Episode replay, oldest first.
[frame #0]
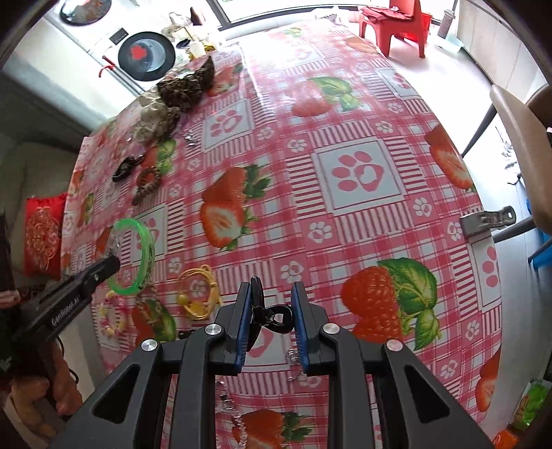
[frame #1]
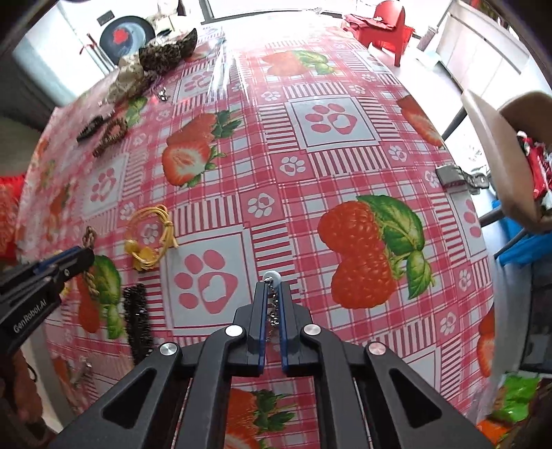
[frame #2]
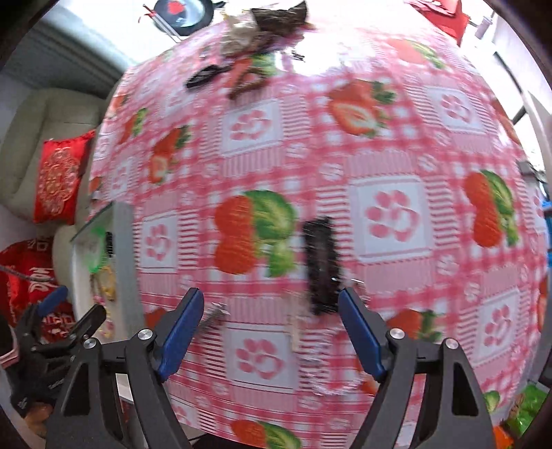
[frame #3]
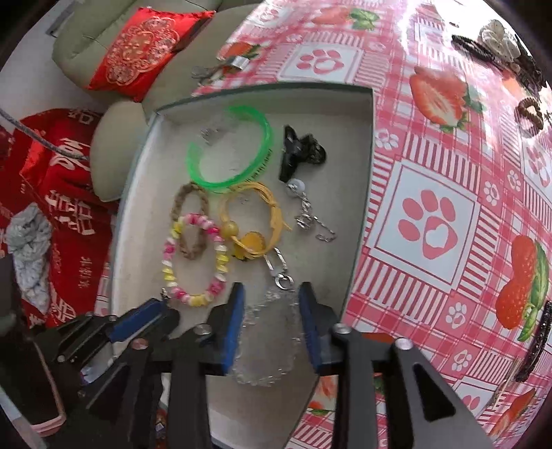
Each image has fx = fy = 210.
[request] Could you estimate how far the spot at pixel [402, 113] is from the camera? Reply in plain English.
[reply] The camera is 0.124 m from the spot at pixel [402, 113].
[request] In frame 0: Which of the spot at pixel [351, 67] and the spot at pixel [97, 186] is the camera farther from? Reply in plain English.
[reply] The spot at pixel [97, 186], it's more distant.
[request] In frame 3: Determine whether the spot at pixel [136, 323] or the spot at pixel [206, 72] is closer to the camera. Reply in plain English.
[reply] Should be the spot at pixel [136, 323].
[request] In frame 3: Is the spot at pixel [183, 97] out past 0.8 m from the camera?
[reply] nope
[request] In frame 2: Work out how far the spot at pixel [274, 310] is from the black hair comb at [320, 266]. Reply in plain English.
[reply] 0.057 m
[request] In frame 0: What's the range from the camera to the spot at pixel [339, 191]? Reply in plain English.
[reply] 0.181 m, roughly.
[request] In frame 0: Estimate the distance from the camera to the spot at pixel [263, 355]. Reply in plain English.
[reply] The camera is 0.166 m from the spot at pixel [263, 355].
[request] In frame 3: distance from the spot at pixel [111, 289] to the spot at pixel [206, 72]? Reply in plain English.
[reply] The distance is about 0.306 m.
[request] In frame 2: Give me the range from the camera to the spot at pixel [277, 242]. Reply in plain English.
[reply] It's 0.190 m away.
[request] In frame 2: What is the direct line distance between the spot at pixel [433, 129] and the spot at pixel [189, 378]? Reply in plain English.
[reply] That's roughly 0.393 m.
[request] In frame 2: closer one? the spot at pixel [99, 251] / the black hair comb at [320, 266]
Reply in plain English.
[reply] Closer: the black hair comb at [320, 266]
